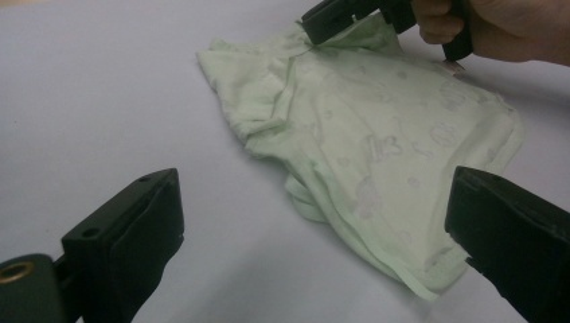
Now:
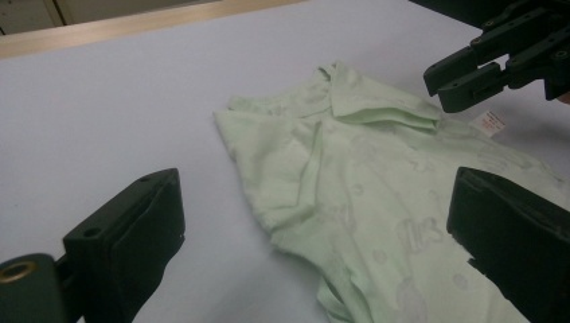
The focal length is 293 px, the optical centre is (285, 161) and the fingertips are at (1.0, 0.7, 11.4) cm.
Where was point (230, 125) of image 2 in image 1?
[211, 62]
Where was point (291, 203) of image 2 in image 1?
[264, 118]
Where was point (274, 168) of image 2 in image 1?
[251, 94]
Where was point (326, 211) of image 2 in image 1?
[296, 128]
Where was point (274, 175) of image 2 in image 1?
[251, 99]
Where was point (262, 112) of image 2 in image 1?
[241, 52]
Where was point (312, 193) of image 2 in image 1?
[285, 113]
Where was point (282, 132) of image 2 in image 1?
[260, 67]
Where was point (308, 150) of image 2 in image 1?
[283, 81]
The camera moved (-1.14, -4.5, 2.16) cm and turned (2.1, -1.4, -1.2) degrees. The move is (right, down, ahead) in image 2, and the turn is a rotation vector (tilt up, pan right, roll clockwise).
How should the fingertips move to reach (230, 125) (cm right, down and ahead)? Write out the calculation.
In image 1: (211, 62)
Lens distortion: small
Corrected for the turn = (211, 62) rotated by (-2.1, 1.4, 1.2) degrees = (221, 73)
Shift in y = 73 − 125 = -52 px
Pixels from centre = 73 − 161 = -88 px
Depth = (focal length × move down − pixels from centre × move ahead) ÷ shift = (293 × (-4.5) − (-88) × 2.16) ÷ (-52) = (-1318.5 − (-190.08)) ÷ (-52) = -1128.42 ÷ (-52) = 21.7 cm
Right of the camera = (x − centre x) × depth ÷ focal length = (230 − 285) × 21.7 ÷ 293 = -4.1 cm
Down from the camera = (y − centre y) × depth ÷ focal length = (125 − 161) × 21.7 ÷ 293 = -2.7 cm
From the fingertips = (right, down, depth) − fingertips = (-4.1, -2.7, 21.7) − (1.0, 0.7, 11.4) = (-5.1, -3.4, 10.3) cm
Would the fingertips close on that exact spot? no
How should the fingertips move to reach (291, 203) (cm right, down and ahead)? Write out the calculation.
In image 1: (264, 118)
Lens distortion: small
Corrected for the turn = (264, 118) rotated by (-2.1, 1.4, 1.2) degrees = (272, 129)
Shift in y = 129 − 203 = -74 px
Pixels from centre = 129 − 161 = -32 px
Depth = (focal length × move down − pixels from centre × move ahead) ÷ shift = (293 × (-4.5) − (-32) × 2.16) ÷ (-74) = (-1318.5 − (-69.12)) ÷ (-74) = -1249.38 ÷ (-74) = 16.9 cm
Right of the camera = (x − centre x) × depth ÷ focal length = (291 − 285) × 16.9 ÷ 293 = 0.3 cm
Down from the camera = (y − centre y) × depth ÷ focal length = (203 − 161) × 16.9 ÷ 293 = 2.4 cm
From the fingertips = (right, down, depth) − fingertips = (0.3, 2.4, 16.9) − (1.0, 0.7, 11.4) = (-0.7, 1.7, 5.5) cm
Would the fingertips close on that exact spot? no
